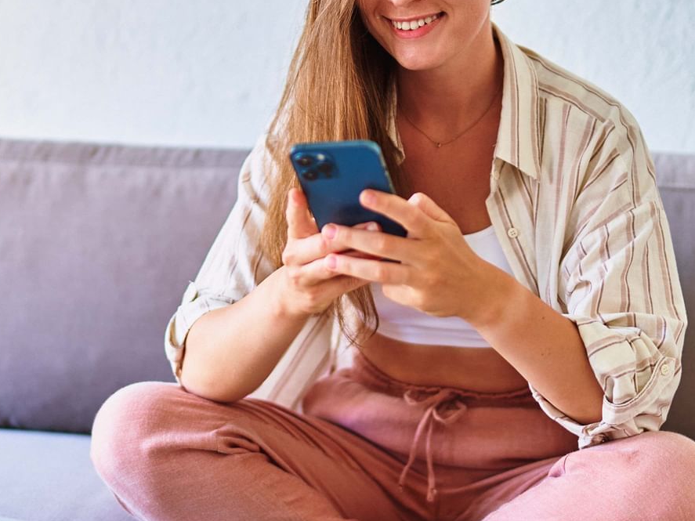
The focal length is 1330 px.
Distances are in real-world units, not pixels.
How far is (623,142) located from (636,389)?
333mm

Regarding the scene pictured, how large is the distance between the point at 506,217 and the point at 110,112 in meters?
1.01

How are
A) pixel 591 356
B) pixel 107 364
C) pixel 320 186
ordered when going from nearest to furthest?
pixel 320 186, pixel 591 356, pixel 107 364

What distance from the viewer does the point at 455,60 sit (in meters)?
1.67

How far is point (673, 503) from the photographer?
1.35 meters

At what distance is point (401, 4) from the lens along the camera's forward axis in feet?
5.00

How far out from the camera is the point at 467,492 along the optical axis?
1.57m

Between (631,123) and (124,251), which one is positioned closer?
(631,123)

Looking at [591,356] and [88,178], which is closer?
[591,356]

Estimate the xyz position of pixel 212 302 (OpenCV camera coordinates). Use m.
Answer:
(-0.16, 0.05, 1.62)

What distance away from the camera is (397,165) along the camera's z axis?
5.47 feet

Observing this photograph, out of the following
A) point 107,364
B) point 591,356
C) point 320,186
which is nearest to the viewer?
point 320,186

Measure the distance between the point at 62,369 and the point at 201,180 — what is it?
351 mm

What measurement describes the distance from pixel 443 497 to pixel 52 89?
1.19 m

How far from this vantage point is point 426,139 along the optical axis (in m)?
1.72

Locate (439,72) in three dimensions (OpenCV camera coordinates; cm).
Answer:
(12, -24, 169)

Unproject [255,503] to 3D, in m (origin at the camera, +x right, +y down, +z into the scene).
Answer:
(-0.10, 0.27, 1.46)

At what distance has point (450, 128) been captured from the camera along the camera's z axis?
1716 millimetres

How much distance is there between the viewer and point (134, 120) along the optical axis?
7.76 ft

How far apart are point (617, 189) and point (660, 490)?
1.24 feet

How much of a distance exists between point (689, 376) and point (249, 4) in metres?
1.00

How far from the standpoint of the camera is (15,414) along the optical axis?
78.3 inches

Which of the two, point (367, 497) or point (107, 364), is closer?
point (367, 497)
